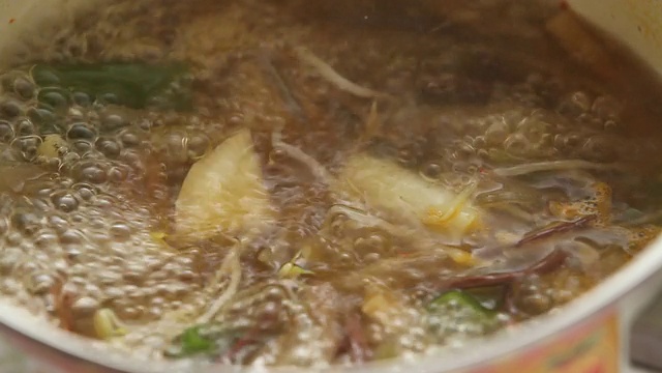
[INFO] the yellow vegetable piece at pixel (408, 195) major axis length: 4.3 centimetres.
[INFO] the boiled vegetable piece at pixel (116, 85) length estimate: 5.1 centimetres.
